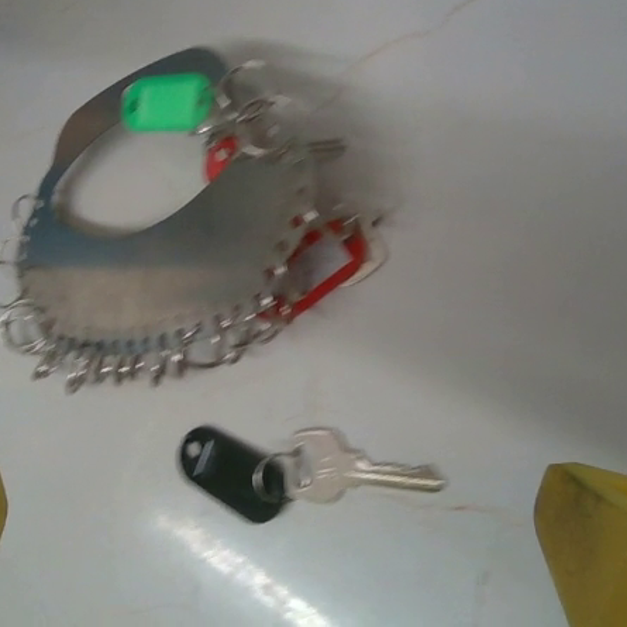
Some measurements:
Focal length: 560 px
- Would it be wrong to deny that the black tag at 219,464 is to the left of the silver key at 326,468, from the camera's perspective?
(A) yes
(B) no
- A
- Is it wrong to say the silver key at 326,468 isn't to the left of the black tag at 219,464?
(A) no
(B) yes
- A
